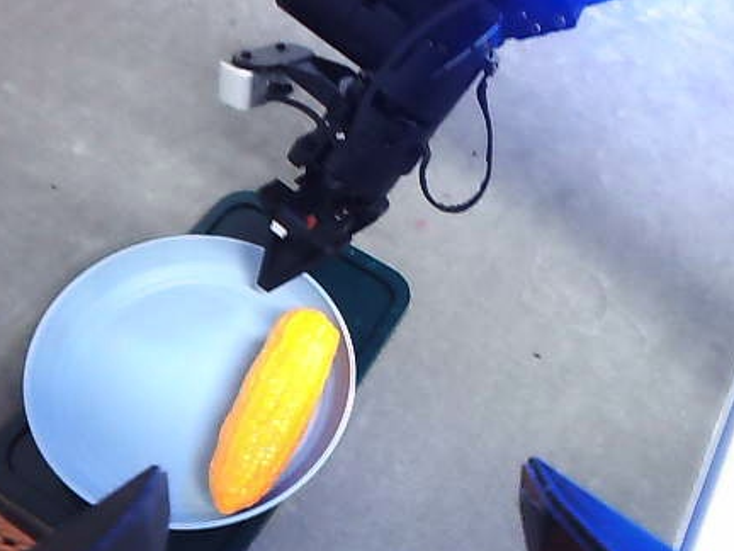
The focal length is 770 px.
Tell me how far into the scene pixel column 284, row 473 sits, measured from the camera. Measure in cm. Pixel column 284, row 473 sits about 46.9 centimeters away.
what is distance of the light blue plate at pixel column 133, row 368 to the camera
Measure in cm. About 50.8 centimeters.
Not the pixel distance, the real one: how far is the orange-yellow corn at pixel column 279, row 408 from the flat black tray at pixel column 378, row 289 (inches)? It comes to 5.5 inches.
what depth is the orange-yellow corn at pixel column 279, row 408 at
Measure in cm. Estimated at 46.4 centimeters.
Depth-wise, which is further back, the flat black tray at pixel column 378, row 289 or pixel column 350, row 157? I think the flat black tray at pixel column 378, row 289.
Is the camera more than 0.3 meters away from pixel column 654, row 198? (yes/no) yes
